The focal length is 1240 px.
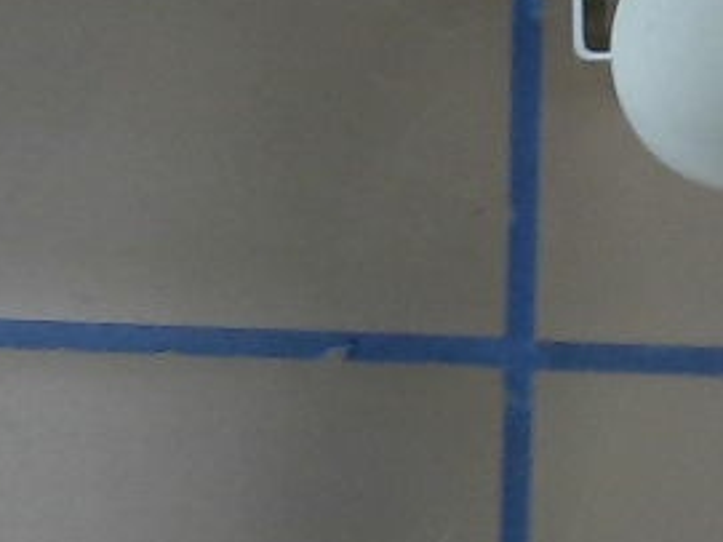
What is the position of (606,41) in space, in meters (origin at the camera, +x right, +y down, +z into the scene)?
(0.077, -0.072, 0.387)

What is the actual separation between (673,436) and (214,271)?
160mm

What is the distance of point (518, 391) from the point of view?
40.6 cm

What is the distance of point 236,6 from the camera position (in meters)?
0.40

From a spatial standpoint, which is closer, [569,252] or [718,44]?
[718,44]

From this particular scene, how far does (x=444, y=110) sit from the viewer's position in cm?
39.7

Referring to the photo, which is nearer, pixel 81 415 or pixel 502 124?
pixel 502 124

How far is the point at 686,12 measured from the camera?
0.27m

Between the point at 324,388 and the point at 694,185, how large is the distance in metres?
0.14

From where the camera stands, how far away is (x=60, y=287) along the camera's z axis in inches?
16.42

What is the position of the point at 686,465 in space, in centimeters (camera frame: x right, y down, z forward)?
(10.7, 6.4, 40.4)

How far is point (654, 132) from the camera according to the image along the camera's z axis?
0.996 feet

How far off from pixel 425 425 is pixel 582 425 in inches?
2.04

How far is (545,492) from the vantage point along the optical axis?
409 millimetres

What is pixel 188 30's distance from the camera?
1.320 feet

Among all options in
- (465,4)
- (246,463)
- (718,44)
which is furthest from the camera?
(246,463)

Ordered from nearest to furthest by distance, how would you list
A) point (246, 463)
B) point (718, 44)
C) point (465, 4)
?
point (718, 44) < point (465, 4) < point (246, 463)

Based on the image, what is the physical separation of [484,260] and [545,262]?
0.02 meters

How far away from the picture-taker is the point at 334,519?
1.370 ft

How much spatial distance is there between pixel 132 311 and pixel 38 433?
0.05 meters

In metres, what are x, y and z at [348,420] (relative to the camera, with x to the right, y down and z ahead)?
(-0.004, 0.050, 0.413)

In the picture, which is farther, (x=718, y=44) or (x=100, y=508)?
(x=100, y=508)

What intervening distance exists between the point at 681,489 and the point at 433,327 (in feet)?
0.32
